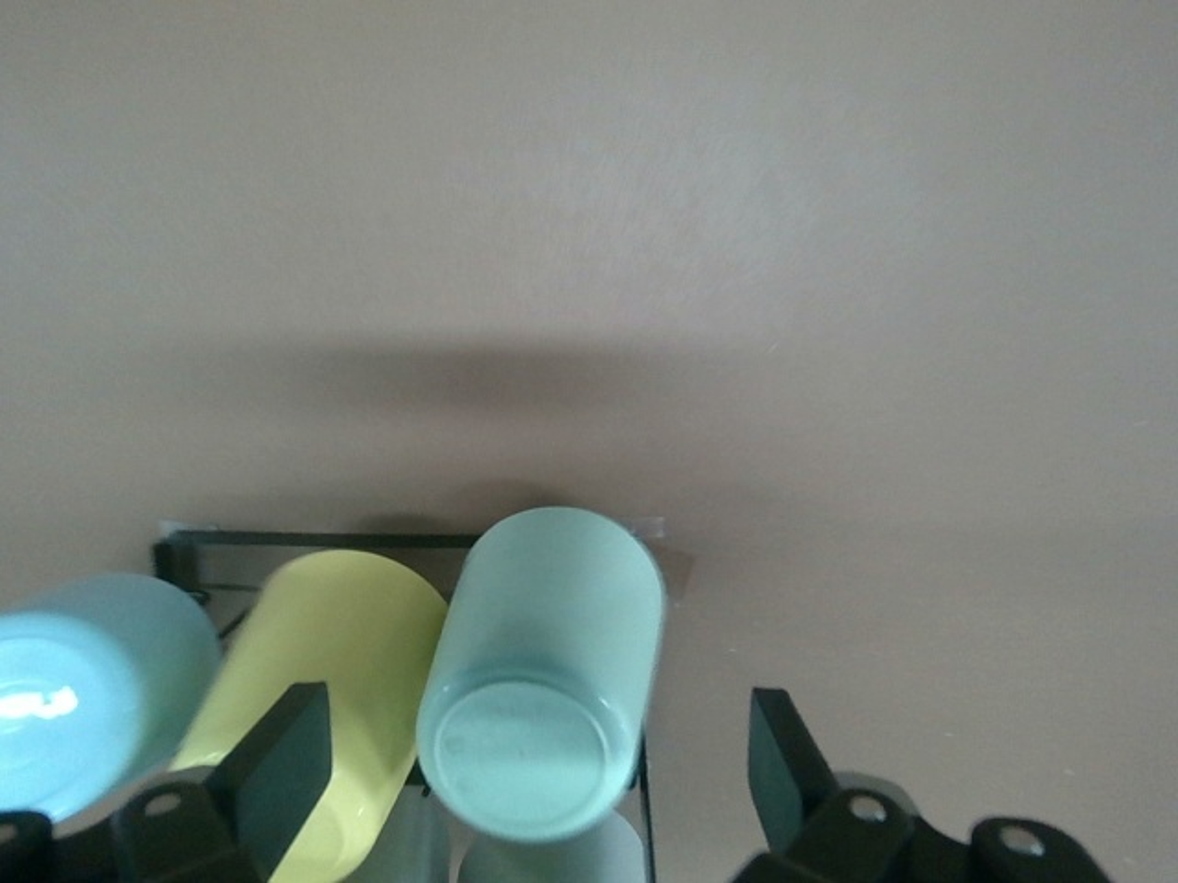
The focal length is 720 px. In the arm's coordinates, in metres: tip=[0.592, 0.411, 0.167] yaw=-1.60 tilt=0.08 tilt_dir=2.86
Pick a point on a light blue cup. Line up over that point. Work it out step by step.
Light blue cup: pixel (542, 676)
Spot straight below the gripper: (551, 670)
Gap right in the image: about -0.003 m
Gap up in the image: about -0.001 m
Image right, in the arm's axes = (cos(yaw), sin(yaw)) = (cos(-1.60), sin(-1.60)) = (-0.029, -1.000)
Image up, in the arm's axes = (-sin(yaw), cos(yaw)) = (1.000, -0.029)
Move = gap right * image right + gap up * image up = -0.003 * (-0.029, -1.000) + (-0.001) * (1.000, -0.029) = (-0.001, 0.003) m
Goal = tip + move = (0.592, 0.411) + (-0.001, 0.003) = (0.591, 0.414) m
Length of the move = sqrt((-0.001)^2 + 0.003^2) = 0.003 m
Lined up before the move (within 0.02 m)? 0.003 < 0.02, so yes
